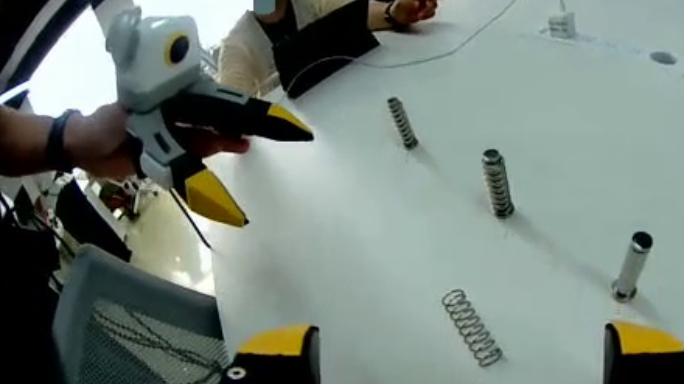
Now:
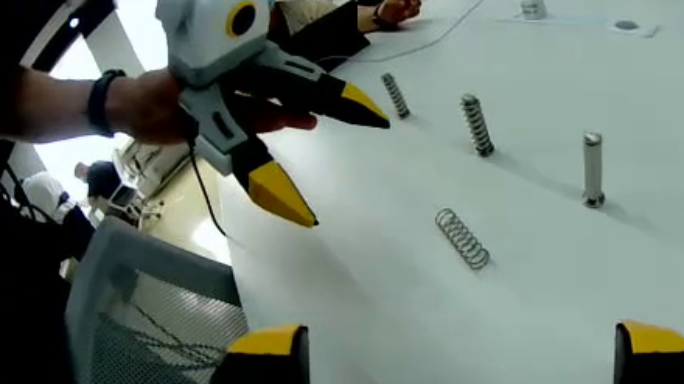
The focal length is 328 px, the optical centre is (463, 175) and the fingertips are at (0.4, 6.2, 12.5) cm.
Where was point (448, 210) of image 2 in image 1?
[458, 292]
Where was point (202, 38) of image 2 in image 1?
[145, 66]
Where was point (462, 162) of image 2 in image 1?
[475, 221]
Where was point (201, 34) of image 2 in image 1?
[143, 63]
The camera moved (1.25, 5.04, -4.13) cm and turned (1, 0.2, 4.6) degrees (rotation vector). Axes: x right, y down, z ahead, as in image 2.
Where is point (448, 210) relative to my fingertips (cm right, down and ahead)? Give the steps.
In image 1: (458, 292)
Lens distortion: small
Corrected for the turn = (458, 292) rotated by (-1, -0.2, -4.6) degrees = (467, 299)
Shift in y = 299 − 210 = 89 px
Pixels from centre = 299 − 175 = 124 px
Depth = (focal length × move down − pixels from centre × move ahead) / shift = (328 × 5.04 − 124 × (-4.13)) / 89 = (1653.12 − (-512.12)) / 89 = 2165.24 / 89 = 24.3 cm
Right of the camera = (x − centre x) × depth / focal length = (448 − 463) × 24.3 / 328 = -1.1 cm
Down from the camera = (y − centre y) × depth / focal length = (210 − 175) × 24.3 / 328 = 2.6 cm
From the fingertips = (right, down, depth) − fingertips = (-1.1, 2.6, 24.3) − (0.4, 6.2, 12.5) = (-1.5, -3.6, 11.8) cm
Between the fingers? no
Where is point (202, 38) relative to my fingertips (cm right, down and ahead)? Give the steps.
In image 1: (145, 66)
Lens distortion: too large to triangulate
Depth by eye ≈ 13.9 cm
Right of the camera ≈ -15.9 cm
Down from the camera ≈ -8.4 cm
From the fingertips = (right, down, depth) − fingertips = (-15.9, -8.4, 13.9) − (0.4, 6.2, 12.5) = (-16.3, -14.6, 1.4) cm
Between the fingers? no
